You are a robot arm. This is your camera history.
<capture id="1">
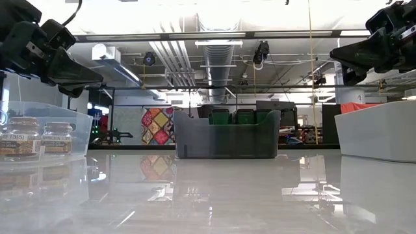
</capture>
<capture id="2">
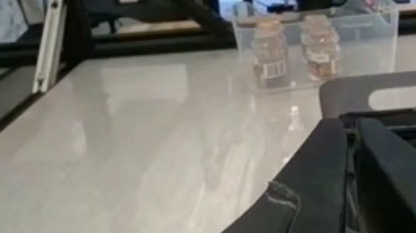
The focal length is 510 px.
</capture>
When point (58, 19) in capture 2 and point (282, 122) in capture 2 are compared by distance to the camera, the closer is point (282, 122) in capture 2.
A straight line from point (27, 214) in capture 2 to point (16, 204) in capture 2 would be 0.9 in long.
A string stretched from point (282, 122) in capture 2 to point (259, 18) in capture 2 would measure 5.6 in.
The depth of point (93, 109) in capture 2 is 25.0 in.
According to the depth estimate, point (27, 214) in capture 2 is 17.9 in from the camera.
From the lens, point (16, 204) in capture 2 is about 18.6 in away.
